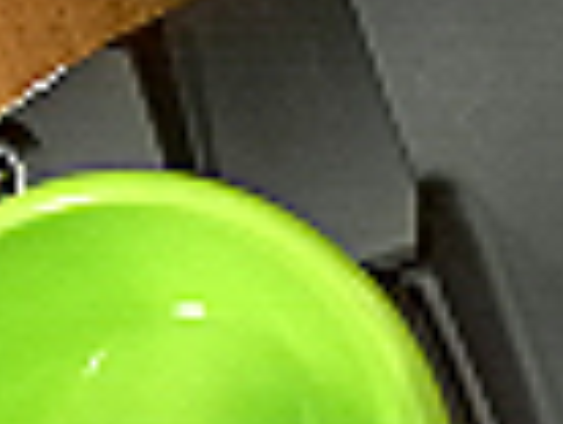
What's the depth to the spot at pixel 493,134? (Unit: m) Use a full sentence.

The estimated depth of the spot at pixel 493,134 from the camera is 0.422 m.

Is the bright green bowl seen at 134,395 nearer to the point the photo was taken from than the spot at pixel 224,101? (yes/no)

Yes

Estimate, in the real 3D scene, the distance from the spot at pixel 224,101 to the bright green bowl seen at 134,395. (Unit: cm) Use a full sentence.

Between the spot at pixel 224,101 and the bright green bowl seen at 134,395, the distance is 42.4 cm.

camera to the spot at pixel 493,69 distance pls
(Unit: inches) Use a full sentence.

The spot at pixel 493,69 sits 16.4 in from the camera.

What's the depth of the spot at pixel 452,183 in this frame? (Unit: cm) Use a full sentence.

From the lens, the spot at pixel 452,183 is about 43.8 cm away.

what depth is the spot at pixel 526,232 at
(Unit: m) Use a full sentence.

The depth of the spot at pixel 526,232 is 0.419 m.

